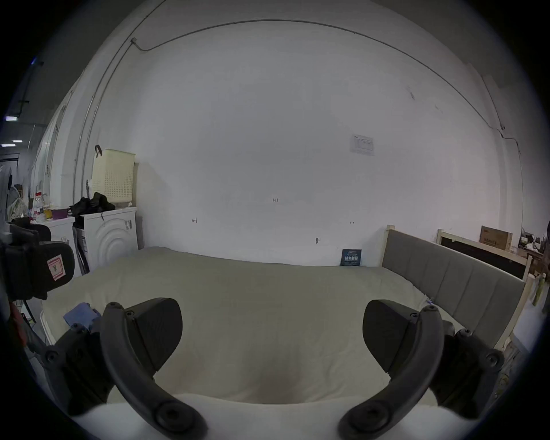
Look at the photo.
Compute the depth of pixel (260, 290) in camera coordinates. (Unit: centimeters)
79.1

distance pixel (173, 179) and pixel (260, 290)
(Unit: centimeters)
113.8

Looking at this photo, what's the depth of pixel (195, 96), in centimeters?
108.1

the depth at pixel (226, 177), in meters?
1.180

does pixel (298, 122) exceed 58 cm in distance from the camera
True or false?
true

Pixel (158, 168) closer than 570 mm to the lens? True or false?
false

